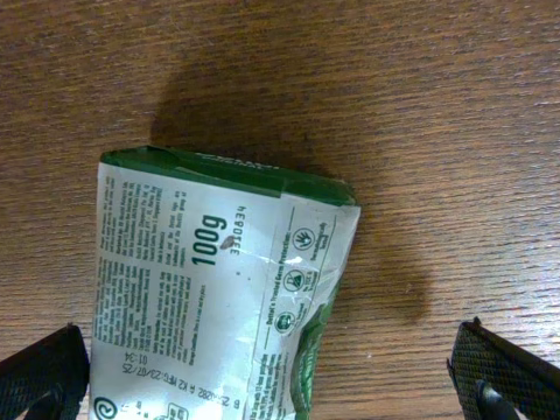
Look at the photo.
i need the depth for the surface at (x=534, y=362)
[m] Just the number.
0.072
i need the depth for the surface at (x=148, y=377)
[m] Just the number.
0.083
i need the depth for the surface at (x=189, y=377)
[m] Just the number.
0.082
